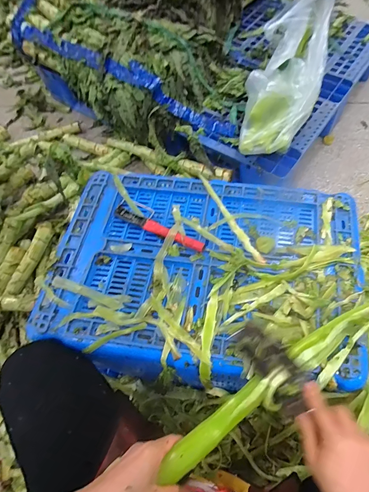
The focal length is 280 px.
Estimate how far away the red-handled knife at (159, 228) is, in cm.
55.9
